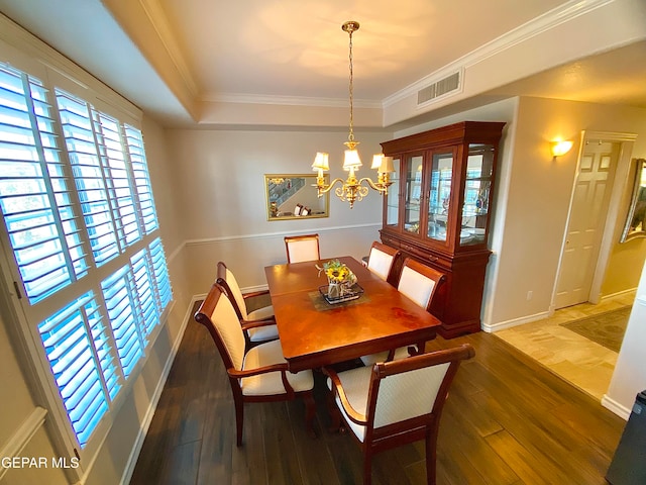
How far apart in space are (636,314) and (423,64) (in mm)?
2542

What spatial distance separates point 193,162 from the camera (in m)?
3.45

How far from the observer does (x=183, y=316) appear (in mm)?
3133

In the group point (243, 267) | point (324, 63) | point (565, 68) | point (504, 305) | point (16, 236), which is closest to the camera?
point (16, 236)

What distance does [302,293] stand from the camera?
215cm

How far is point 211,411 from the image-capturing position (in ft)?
6.39

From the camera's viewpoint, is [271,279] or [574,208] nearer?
[271,279]

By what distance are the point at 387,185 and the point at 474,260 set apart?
4.66ft

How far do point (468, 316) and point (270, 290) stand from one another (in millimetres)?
2210

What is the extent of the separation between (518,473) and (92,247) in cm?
274

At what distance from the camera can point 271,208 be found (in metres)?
3.85

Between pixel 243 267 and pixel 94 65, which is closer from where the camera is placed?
pixel 94 65

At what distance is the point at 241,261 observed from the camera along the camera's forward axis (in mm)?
3920

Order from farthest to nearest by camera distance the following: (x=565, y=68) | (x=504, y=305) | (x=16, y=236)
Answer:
(x=504, y=305), (x=565, y=68), (x=16, y=236)

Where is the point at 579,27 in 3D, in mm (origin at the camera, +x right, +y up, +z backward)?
(1558, 1301, -1545)

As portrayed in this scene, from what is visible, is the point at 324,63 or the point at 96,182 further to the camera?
the point at 324,63

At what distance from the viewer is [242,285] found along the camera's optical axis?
4012 millimetres

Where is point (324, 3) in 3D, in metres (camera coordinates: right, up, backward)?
(0.01, 1.43, -1.52)

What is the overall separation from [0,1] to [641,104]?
16.5ft

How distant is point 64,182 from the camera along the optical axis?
122 cm

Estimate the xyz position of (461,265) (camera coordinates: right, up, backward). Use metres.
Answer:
(1.45, -0.24, -2.66)

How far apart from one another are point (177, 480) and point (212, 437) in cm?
28

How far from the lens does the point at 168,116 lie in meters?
2.67
